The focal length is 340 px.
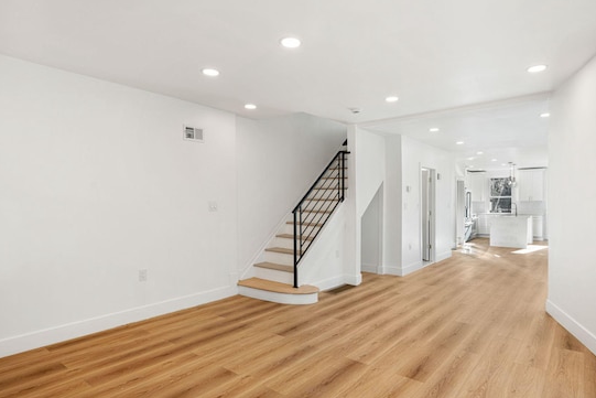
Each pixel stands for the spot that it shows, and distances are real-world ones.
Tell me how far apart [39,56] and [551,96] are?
5.47 m

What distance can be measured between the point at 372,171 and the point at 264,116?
224cm

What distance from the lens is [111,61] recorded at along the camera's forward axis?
10.8ft

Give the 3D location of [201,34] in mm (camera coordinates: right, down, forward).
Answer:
(-760, -1286, 2757)

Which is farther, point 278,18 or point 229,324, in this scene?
point 229,324

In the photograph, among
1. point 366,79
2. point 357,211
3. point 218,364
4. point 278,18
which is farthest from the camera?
point 357,211

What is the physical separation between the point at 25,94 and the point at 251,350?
324 cm

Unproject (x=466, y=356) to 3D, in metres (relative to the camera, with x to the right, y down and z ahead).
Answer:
(1.56, 1.46, 3.08)

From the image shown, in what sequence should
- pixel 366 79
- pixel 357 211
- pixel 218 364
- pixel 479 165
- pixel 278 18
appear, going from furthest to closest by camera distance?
pixel 479 165
pixel 357 211
pixel 366 79
pixel 218 364
pixel 278 18

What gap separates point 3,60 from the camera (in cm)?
320

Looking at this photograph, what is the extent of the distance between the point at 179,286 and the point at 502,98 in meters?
4.82

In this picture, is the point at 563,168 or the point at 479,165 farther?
the point at 479,165

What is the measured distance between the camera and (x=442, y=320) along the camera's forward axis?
4.06m

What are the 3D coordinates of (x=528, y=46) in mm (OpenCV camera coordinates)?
(1939, -1276, 2899)

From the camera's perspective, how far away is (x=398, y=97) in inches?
169

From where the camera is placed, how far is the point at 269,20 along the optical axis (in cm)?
253

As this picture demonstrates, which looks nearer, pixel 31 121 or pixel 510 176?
pixel 31 121

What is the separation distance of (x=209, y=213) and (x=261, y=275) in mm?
1373

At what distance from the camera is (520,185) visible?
12662 millimetres

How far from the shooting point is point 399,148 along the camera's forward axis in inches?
261

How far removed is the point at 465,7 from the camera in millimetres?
2326

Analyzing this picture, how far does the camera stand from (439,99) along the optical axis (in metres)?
4.37

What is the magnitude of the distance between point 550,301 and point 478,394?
8.29 feet
